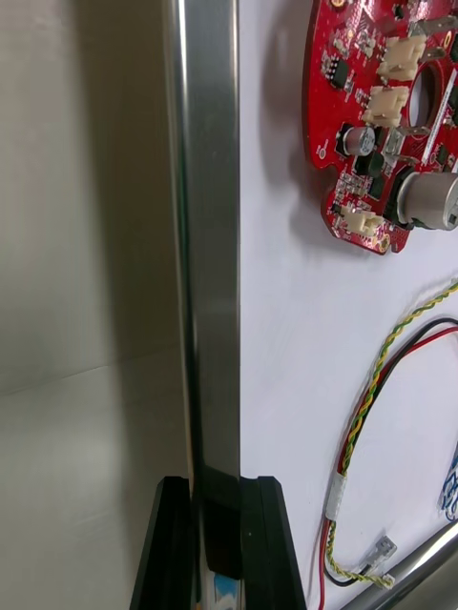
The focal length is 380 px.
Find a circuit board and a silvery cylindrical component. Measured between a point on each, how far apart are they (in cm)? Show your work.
Circuit board: pixel (348, 69), depth ≈ 10.0 cm
Silvery cylindrical component: pixel (420, 200), depth ≈ 11.5 cm
Gap across the image ≈ 4.1 cm
Depth gap = 11.5 - 10.0 = 1.5 cm
Total distance = sqrt(gap across the image^2 + depth gap^2) = sqrt(4.1^2 + 1.5^2) = 4.4 cm
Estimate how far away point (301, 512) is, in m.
0.170
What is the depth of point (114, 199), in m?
0.094
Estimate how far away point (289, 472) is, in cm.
15.8
